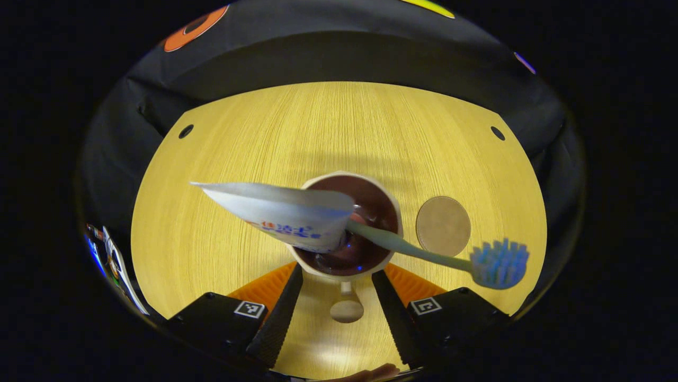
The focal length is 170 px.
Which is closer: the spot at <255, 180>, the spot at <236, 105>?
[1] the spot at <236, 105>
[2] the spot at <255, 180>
2
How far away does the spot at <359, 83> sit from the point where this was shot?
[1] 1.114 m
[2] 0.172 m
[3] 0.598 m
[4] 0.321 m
4
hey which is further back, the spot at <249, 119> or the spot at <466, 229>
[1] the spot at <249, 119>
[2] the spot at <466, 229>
1
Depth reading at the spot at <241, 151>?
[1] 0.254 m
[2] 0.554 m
1
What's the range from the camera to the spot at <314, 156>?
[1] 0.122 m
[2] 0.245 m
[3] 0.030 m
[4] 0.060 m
2
